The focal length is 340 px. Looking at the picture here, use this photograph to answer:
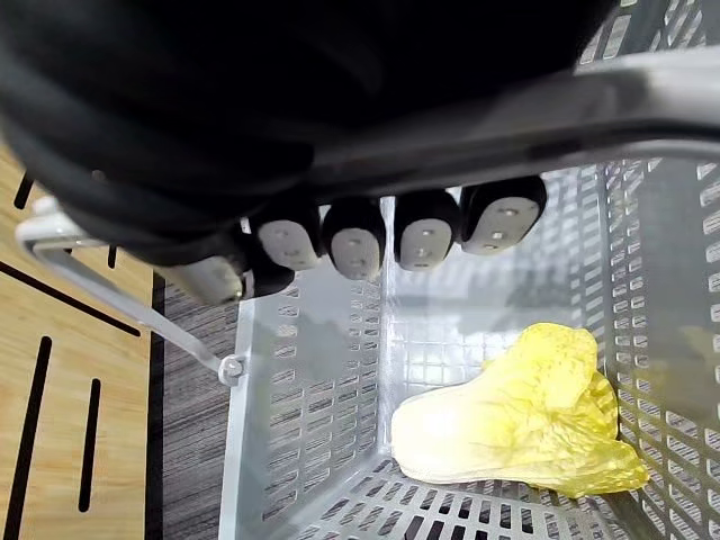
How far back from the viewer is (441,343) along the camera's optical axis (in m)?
0.335

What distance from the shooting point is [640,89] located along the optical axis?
50mm

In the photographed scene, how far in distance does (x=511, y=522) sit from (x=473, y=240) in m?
0.221

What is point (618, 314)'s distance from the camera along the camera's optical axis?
0.250m

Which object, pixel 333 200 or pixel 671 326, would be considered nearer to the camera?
pixel 333 200

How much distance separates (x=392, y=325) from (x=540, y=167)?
288 millimetres

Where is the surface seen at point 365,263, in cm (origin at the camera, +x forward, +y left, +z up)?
(8.7, -0.3, 0.4)

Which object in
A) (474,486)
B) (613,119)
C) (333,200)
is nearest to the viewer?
(613,119)

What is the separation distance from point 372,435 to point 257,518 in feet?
0.447

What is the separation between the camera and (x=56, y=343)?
519mm

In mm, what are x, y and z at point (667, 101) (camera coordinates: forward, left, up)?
(49, -46, 26)

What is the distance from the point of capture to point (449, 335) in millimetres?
333

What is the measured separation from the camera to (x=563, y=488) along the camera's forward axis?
22.9 cm

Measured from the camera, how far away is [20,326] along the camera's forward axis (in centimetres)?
47.7

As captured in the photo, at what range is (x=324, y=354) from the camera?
0.252m

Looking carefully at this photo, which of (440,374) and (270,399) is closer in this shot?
(270,399)

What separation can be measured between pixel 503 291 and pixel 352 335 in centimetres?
14.5

